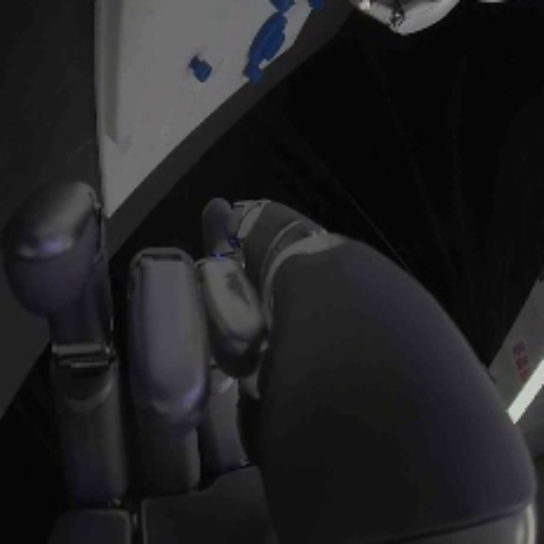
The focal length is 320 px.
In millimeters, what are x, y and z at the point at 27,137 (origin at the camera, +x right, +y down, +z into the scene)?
(-135, -58, 141)

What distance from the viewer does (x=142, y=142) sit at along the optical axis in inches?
10.34

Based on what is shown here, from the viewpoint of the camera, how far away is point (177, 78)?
23.1 cm

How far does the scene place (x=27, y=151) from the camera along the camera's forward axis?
14.7 cm

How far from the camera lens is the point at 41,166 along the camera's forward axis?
0.545ft

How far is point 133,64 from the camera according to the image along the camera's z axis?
0.161 meters

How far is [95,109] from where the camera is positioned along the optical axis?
0.610ft

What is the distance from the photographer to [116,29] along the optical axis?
13.3 centimetres

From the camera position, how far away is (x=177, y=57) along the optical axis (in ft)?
0.673

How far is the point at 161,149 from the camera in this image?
1.042 feet

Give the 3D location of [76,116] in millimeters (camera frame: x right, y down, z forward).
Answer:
(-125, -78, 173)
